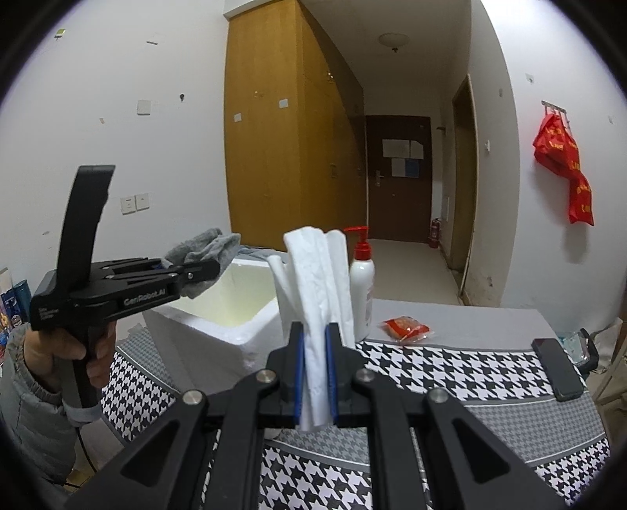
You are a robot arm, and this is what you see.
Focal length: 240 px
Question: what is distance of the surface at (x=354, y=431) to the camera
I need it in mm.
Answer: ~242 mm

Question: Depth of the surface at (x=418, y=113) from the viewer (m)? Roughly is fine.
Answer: ~2.91 m

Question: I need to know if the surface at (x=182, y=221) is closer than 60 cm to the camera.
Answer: no

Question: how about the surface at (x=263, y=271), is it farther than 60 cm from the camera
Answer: no

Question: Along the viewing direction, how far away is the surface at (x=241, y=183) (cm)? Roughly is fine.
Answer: ~154 cm

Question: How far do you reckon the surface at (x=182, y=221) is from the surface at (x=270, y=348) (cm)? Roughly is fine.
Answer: ~135 cm

